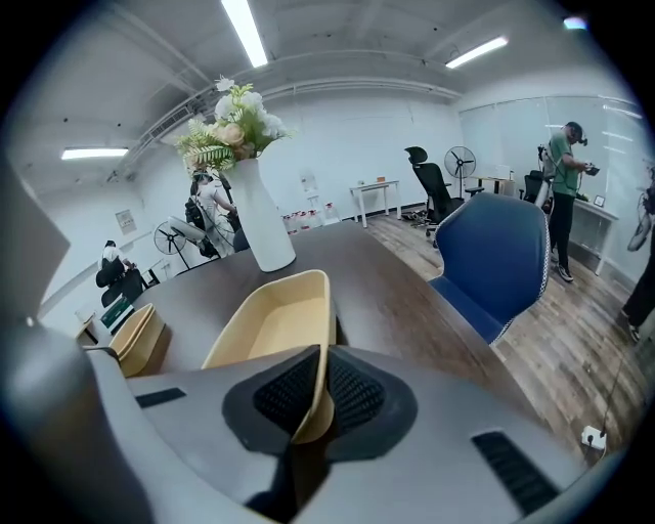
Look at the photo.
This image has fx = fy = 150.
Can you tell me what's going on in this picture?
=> A gripper is at the rim of a pale yellow tray on a dark table, in a bright room with a vase of flowers, chairs, fans and several people in the background.
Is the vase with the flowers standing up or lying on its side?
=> Standing upright
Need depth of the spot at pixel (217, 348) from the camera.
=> 12.3 centimetres
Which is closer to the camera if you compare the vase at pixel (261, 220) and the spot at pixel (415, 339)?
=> The spot at pixel (415, 339)
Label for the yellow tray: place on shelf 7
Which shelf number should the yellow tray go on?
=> The yellow tray should go on shelf 7.
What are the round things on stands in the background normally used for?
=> They are fans, used to blow air and keep people cool.
